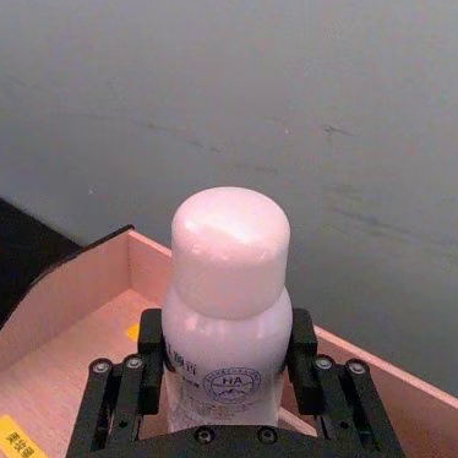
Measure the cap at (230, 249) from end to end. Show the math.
Actual span ~ 3.6 cm
Edge pixels: (230, 187), (230, 317)
Span in the image = 317 - 187 = 130 px
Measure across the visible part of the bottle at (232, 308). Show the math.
Actual span ~ 3.8 cm
Edge pixels: (163, 310), (290, 308)
Span in the image = sqrt((290 - 163)**2 + (310 - 308)**2) = 127 px
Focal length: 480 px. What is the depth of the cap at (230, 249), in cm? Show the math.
Distance from the camera = focal length * actual span / span in the image = 480 * 3.6 / 130 = 13.3 cm
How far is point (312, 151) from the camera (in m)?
0.350
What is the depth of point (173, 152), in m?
0.441
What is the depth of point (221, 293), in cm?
12.8
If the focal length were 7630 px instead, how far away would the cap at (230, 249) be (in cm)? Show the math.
Distance from the camera = focal length * actual span / span in the image = 7630 * 3.6 / 130 = 211.3 cm
